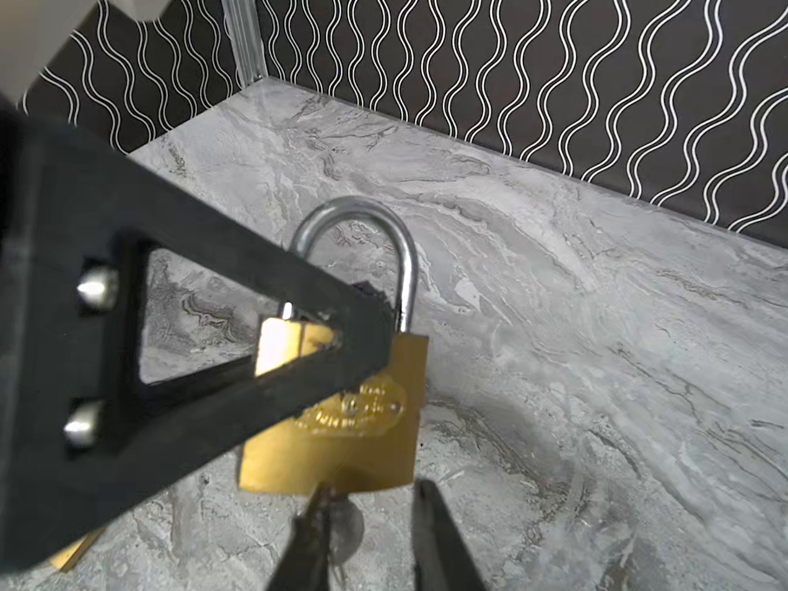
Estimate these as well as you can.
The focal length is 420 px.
Could you estimate how far the padlock located at [346, 421] is from the fingertips of the gripper (inches)?
0.8 inches
